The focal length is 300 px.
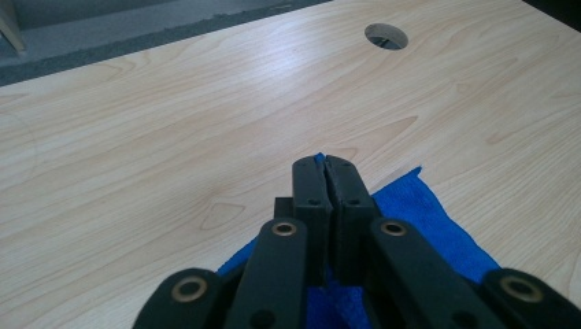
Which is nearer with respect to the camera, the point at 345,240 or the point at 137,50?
the point at 345,240

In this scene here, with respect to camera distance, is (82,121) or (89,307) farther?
(82,121)

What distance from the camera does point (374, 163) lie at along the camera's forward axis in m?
0.230

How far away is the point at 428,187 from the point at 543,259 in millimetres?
87

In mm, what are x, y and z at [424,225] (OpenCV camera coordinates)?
(89, 41, 199)

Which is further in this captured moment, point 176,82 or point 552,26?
point 552,26

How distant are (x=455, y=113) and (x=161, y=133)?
0.836ft

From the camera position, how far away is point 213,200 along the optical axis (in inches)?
7.83

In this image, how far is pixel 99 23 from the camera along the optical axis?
121.0 cm

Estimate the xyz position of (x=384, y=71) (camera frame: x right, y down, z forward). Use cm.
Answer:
(9.2, -9.2, 29.4)

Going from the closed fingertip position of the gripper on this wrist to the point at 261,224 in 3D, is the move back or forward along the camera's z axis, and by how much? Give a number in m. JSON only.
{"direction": "forward", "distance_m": 0.079}

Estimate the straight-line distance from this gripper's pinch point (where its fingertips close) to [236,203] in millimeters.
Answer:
99

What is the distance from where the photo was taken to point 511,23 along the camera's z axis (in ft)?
1.235

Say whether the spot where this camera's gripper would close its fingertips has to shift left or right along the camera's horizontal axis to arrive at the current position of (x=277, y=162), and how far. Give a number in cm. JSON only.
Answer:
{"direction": "left", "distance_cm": 2.0}

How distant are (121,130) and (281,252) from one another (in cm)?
20.6

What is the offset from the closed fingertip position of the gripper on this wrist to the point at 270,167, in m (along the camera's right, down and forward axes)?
(-0.024, -0.005, 0.104)

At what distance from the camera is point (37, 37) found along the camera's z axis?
1.126m

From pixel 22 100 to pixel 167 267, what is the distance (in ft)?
0.601

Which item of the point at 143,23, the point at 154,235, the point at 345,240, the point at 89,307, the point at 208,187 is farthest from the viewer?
the point at 143,23

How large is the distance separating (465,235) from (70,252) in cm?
24.5

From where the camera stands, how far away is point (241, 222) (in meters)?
0.192

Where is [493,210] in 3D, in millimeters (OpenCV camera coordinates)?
(149, 34, 217)

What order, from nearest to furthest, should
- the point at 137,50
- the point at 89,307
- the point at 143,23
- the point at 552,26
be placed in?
the point at 89,307, the point at 552,26, the point at 137,50, the point at 143,23

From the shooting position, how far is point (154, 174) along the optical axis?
205 millimetres

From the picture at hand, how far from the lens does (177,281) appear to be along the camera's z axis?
6.0 centimetres

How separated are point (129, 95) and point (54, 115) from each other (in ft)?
0.179

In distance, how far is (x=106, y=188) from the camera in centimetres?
19.5
